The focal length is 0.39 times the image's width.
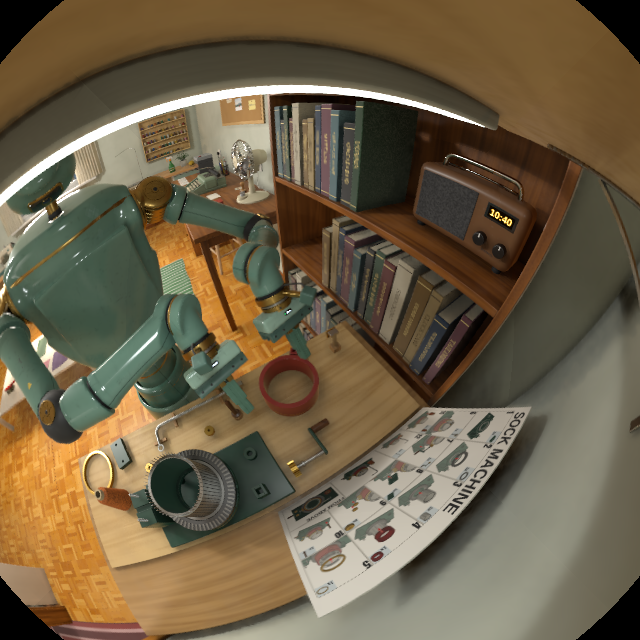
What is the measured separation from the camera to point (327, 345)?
26.82 inches

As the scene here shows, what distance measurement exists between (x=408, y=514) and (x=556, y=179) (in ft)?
2.178

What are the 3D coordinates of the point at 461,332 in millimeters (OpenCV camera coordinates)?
(282, 25, 437)

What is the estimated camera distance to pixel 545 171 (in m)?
0.291

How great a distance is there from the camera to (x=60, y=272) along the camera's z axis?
29.5cm

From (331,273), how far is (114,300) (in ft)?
2.085

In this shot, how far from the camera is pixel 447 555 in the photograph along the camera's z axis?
20.5 cm

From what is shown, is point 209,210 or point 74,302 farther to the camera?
point 209,210

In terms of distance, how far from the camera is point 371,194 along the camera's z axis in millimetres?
534

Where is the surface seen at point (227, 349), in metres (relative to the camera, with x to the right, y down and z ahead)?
(-0.160, 0.051, 0.404)

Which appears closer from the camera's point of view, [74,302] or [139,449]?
[74,302]

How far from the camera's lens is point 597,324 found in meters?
0.309

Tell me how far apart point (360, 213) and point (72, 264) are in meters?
0.659

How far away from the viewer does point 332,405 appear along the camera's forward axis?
56.5cm

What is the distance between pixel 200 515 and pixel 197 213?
0.664 m

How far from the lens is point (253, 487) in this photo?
394 mm

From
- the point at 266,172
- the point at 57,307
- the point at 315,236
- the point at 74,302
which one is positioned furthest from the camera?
the point at 266,172

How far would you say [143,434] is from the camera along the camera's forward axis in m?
0.480

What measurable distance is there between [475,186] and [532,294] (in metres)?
0.342

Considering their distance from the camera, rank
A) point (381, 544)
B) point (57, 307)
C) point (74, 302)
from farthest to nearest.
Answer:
1. point (74, 302)
2. point (57, 307)
3. point (381, 544)

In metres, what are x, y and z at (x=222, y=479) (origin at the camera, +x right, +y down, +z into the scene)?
(-0.187, 0.305, 0.379)

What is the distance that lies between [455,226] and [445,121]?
0.309 metres

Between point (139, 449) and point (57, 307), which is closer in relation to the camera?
point (57, 307)
